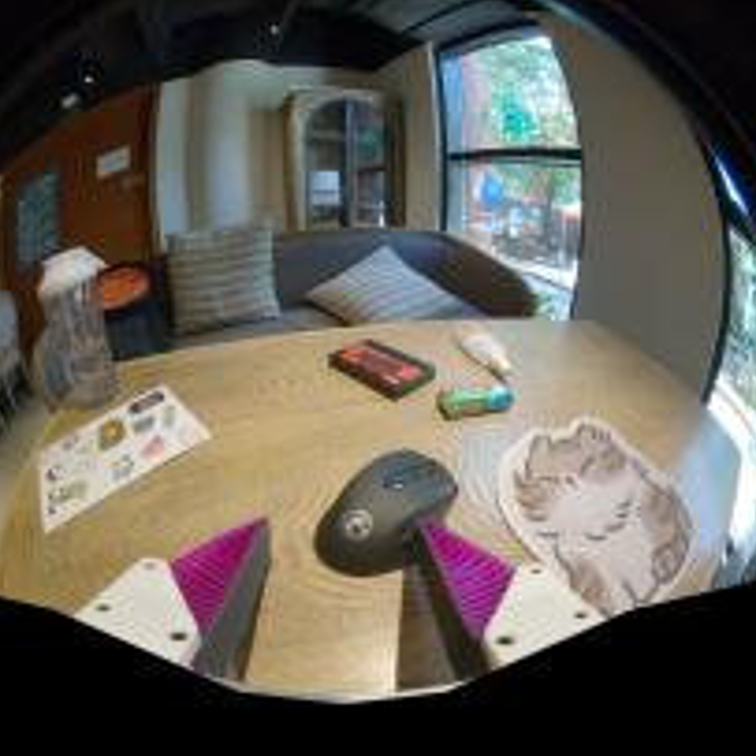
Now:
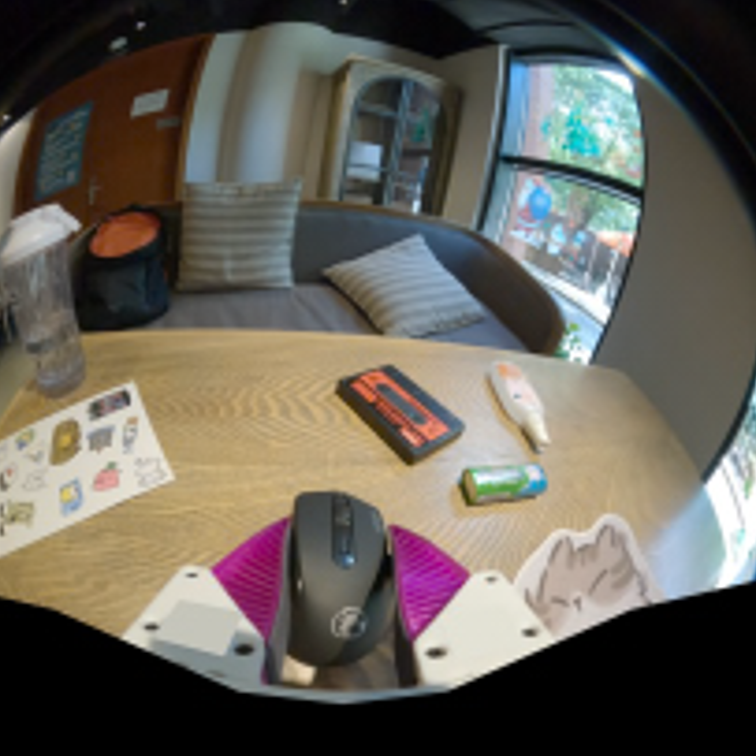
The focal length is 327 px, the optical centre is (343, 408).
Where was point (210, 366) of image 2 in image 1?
[225, 366]
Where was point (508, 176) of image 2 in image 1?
[459, 173]
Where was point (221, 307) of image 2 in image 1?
[219, 341]
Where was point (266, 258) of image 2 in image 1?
[252, 292]
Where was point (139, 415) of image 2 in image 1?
[174, 404]
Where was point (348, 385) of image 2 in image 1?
[336, 356]
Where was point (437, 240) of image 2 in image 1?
[404, 247]
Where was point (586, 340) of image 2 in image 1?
[560, 310]
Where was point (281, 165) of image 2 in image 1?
[248, 206]
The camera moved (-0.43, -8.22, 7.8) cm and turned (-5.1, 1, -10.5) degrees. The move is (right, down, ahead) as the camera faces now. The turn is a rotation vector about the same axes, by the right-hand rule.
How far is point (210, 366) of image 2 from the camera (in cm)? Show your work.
Same point in image 1: (225, 366)
Lens distortion: too large to triangulate
Depth: about 35.8 cm
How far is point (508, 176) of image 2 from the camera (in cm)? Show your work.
Same point in image 1: (459, 173)
Lens distortion: too large to triangulate
Depth: about 140.0 cm
